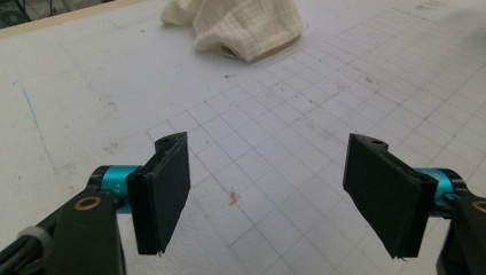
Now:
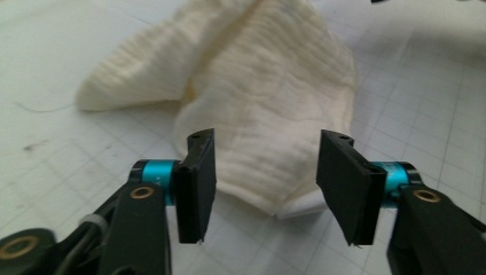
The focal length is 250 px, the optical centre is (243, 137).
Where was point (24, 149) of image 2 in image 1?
[223, 77]
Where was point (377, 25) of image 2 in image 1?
out of view
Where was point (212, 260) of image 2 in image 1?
hidden
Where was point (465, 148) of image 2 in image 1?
out of view
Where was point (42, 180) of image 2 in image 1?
[238, 95]
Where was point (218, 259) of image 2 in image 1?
hidden
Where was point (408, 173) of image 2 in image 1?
on the gripper
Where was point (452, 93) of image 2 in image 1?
out of view
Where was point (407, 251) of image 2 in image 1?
on the gripper
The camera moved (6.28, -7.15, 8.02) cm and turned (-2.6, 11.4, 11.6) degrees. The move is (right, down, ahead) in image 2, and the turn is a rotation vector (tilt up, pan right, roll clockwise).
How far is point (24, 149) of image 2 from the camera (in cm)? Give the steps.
In image 1: (223, 77)
Lens distortion: small
Corrected for the turn = (223, 77) rotated by (2.6, -11.4, -11.6) degrees = (157, 73)
Shift in x = 157 − 24 = 133 px
Pixels from centre = 157 − 243 = -86 px
Depth = (focal length × move right − pixels from centre × move ahead) ÷ shift = (250 × 6.28 − (-86) × 8.02) ÷ 133 = (1570 − (-689.72)) ÷ 133 = 2259.72 ÷ 133 = 17.0 cm
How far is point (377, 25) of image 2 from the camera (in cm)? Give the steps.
In image 1: out of view, so can't triangulate
Estimated depth ≈ 28.1 cm
